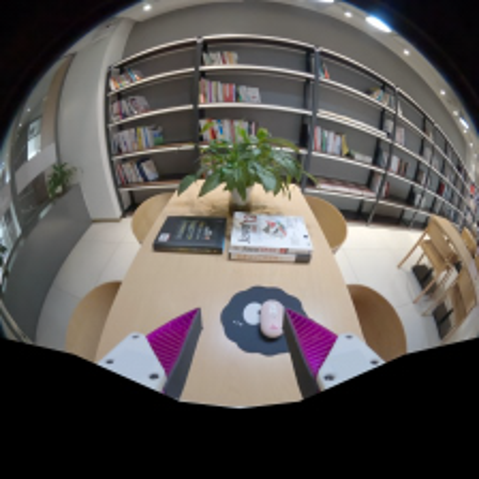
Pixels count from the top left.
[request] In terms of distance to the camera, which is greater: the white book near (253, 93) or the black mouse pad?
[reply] Farther: the white book
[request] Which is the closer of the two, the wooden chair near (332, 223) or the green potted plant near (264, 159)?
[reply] The green potted plant, it seems.
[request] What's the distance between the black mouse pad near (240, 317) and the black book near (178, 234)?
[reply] Approximately 36.6 cm.
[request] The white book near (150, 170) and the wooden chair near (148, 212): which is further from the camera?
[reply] The white book, I'd say.
